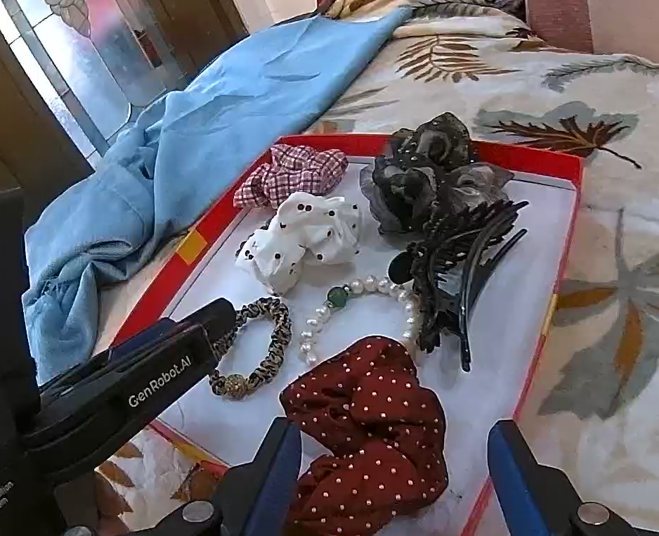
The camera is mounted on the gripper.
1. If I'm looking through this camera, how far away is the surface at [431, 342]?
20.2 centimetres
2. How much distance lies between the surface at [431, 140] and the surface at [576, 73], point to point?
27.0 centimetres
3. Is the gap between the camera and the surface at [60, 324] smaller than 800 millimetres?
yes
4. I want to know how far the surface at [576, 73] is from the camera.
38.5 centimetres
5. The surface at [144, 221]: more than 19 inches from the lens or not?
no
